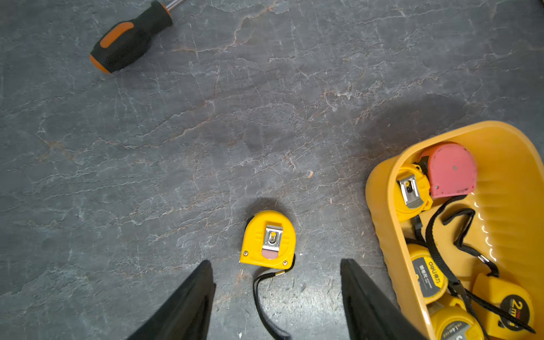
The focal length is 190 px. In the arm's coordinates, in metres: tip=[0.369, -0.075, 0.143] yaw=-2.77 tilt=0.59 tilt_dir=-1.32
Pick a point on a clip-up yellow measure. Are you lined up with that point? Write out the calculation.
Clip-up yellow measure: at (269, 243)
Going straight down, the gripper lands at: (266, 228)
Error right in the image ≈ 0.003 m
Error up in the image ≈ -0.015 m
Image right, in the arm's axes = (cos(yaw), sin(yaw)) = (cos(-2.77), sin(-2.77)) = (-0.932, -0.363)
Image up, in the arm's axes = (-sin(yaw), cos(yaw)) = (0.363, -0.932)
Move = error right · image right + error up · image up = 0.003 · (-0.932, -0.363) + (-0.015) · (0.363, -0.932) = (-0.008, 0.013) m
Target = tip + move = (0.369, -0.075) + (-0.008, 0.013) = (0.361, -0.062) m
Distance to move = √((-0.008)² + 0.013²) = 0.015 m
Lined up (within 0.02 m)? 0.015 < 0.02, so yes
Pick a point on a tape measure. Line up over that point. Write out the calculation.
Tape measure: at (431, 279)
Going straight down, the gripper lands at: (266, 228)
Error right in the image ≈ 0.178 m
Error up in the image ≈ -0.053 m
Image right, in the arm's axes = (cos(yaw), sin(yaw)) = (cos(-2.77), sin(-2.77)) = (-0.932, -0.363)
Image up, in the arm's axes = (-sin(yaw), cos(yaw)) = (0.363, -0.932)
Move = error right · image right + error up · image up = 0.178 · (-0.932, -0.363) + (-0.053) · (0.363, -0.932) = (-0.185, -0.015) m
Target = tip + move = (0.369, -0.075) + (-0.185, -0.015) = (0.184, -0.090) m
Distance to move = √((-0.185)² + (-0.015)²) = 0.186 m
Lined up to begin with (within 0.02 m)? 0.186 ≥ 0.02, so no
